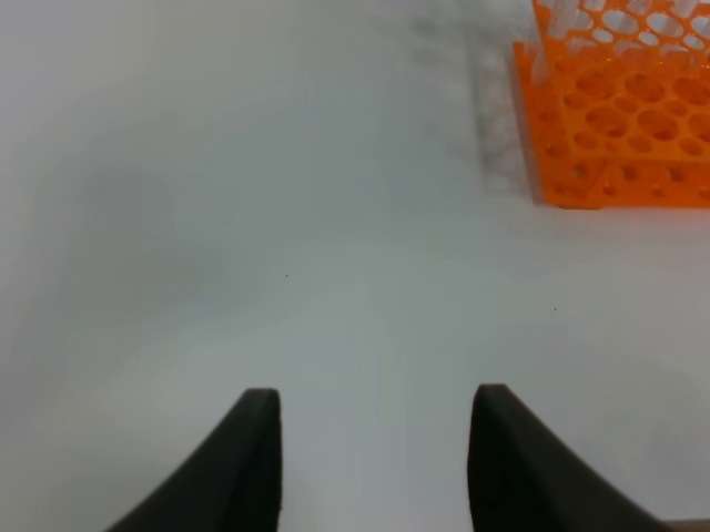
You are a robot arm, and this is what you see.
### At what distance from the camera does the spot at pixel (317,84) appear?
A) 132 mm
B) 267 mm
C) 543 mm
C) 543 mm

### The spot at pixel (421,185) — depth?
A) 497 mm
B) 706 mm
A) 497 mm

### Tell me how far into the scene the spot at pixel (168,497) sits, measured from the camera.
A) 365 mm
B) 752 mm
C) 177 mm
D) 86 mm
D) 86 mm

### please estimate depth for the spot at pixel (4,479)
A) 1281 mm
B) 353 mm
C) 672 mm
B) 353 mm

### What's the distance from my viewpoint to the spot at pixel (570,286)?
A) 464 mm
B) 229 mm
A) 464 mm

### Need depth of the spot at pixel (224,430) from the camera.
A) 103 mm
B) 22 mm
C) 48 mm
A) 103 mm

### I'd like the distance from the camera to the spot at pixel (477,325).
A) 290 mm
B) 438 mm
B) 438 mm

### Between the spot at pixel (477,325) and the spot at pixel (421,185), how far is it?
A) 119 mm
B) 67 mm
A) 119 mm

